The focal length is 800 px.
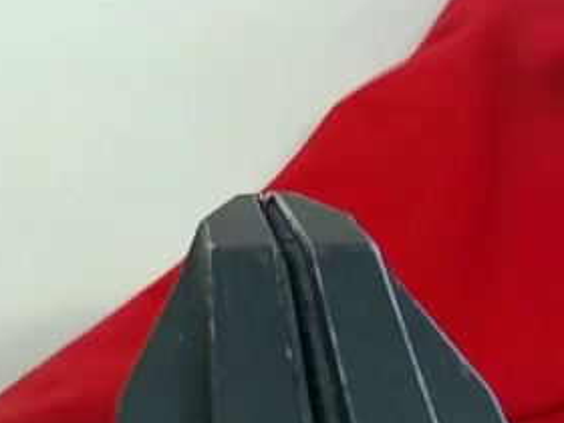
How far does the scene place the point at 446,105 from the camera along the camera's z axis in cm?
19.4

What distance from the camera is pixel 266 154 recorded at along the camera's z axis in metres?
0.190

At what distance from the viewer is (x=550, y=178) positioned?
0.177 m

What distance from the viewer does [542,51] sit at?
209 millimetres

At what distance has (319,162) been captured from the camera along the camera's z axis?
181 millimetres

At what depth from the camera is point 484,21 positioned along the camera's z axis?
0.729 ft

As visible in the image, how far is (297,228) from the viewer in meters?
0.082

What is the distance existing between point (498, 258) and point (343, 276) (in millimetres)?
89

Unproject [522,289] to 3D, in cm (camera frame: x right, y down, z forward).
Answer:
(4.3, 1.4, 15.1)

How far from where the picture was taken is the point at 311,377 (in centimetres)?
6.6

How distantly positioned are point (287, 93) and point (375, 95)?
0.93 inches

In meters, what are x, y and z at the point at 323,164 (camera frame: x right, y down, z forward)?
(0.009, -0.011, 0.181)

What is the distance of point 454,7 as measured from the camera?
23.9cm

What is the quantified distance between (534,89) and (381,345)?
5.79 inches

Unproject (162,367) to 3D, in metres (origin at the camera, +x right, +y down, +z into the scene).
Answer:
(-0.010, 0.013, 0.066)
